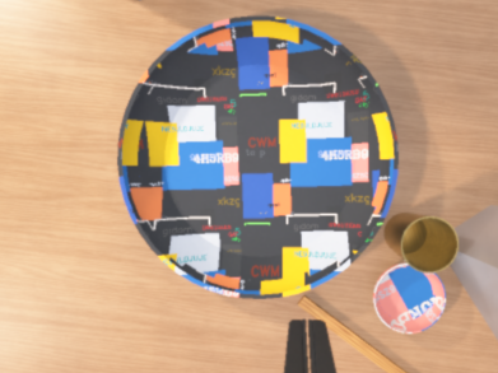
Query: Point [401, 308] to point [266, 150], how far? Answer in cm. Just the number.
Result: 18.0
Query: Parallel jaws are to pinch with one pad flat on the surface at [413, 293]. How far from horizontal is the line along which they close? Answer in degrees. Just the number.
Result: 90
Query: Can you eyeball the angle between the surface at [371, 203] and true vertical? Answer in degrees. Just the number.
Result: 45
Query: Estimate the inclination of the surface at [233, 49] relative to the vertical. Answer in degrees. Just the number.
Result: 48
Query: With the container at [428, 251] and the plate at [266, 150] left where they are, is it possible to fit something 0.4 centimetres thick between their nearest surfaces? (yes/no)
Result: yes
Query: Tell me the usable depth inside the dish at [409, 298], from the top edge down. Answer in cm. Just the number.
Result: 1.4
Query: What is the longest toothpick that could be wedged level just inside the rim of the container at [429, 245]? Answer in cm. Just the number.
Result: 3.9
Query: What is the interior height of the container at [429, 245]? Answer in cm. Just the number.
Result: 6.3
